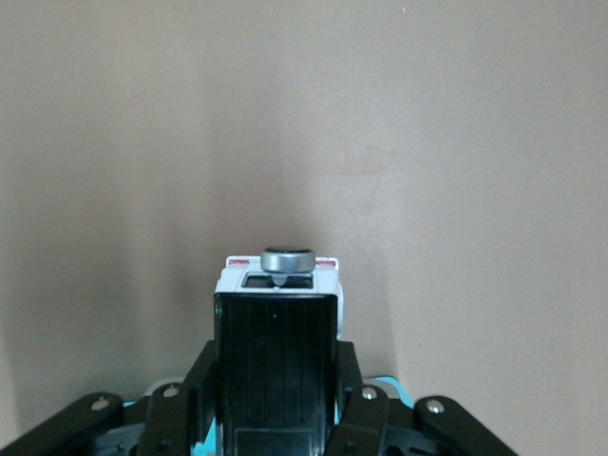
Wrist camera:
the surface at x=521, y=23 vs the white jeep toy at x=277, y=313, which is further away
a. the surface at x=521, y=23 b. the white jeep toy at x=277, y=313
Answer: a.
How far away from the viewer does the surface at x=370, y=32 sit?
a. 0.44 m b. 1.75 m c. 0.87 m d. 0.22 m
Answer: d.
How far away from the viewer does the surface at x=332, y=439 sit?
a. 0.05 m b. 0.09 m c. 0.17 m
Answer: b.
